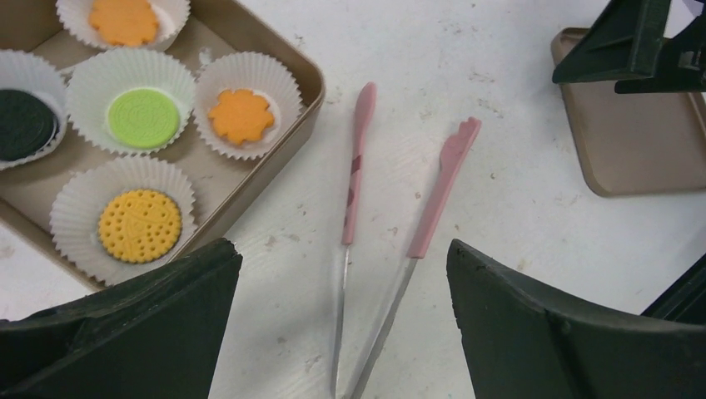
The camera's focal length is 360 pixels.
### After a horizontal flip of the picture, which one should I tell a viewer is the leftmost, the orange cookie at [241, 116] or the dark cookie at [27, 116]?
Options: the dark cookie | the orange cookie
the orange cookie

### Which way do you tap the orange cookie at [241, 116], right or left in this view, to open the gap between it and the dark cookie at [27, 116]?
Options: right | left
right

